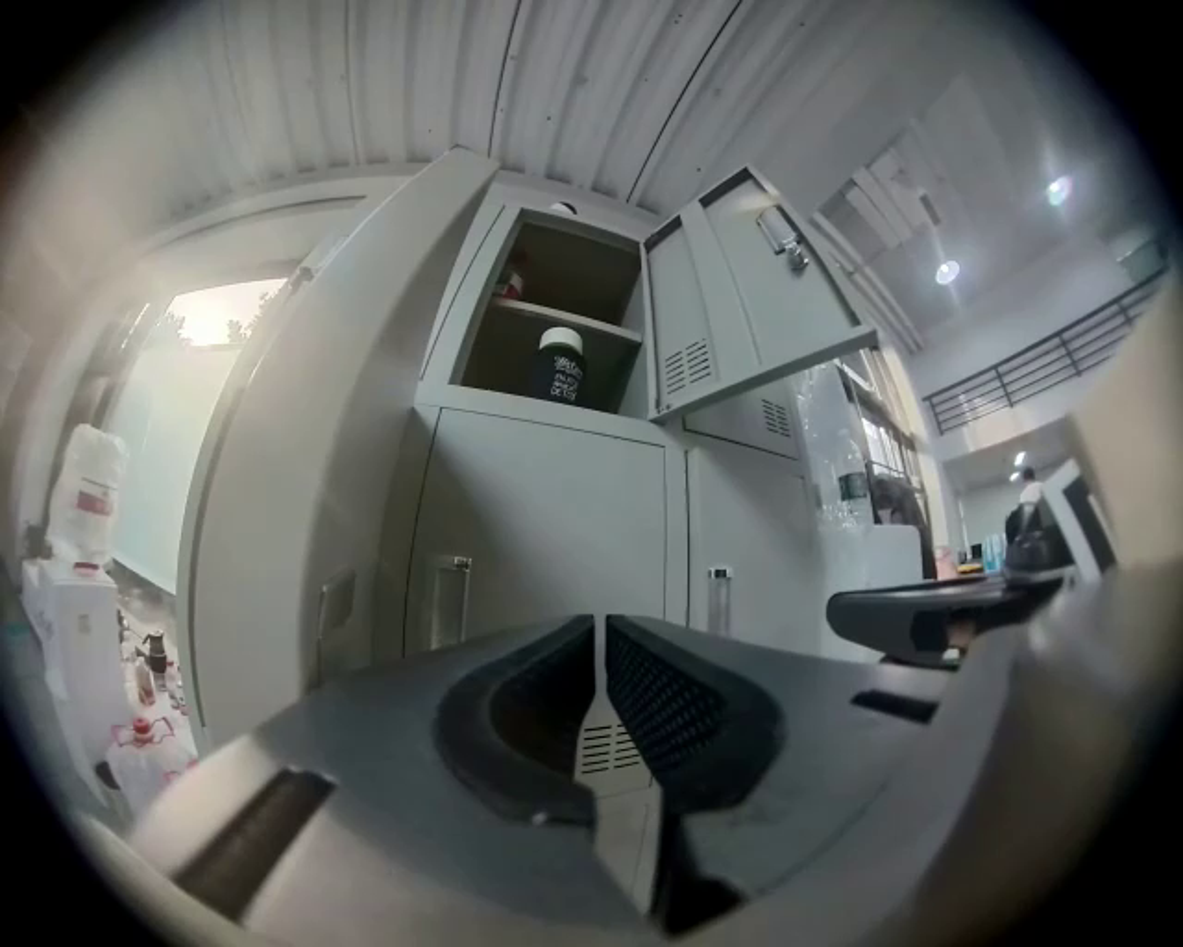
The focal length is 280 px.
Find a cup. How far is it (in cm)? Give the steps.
Pixel: (561, 365)
Edge pixels: (534, 358), (583, 370)
Apparent size = √((583 − 534)² + (370 − 358)²) = 50 px
Real size ≈ 6.9 cm
Distance = focal length × real size ÷ apparent size = 280 × 6.9 ÷ 50 = 38.6 cm
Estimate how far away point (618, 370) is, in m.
0.52
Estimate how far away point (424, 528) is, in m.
0.23
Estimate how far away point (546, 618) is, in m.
0.24
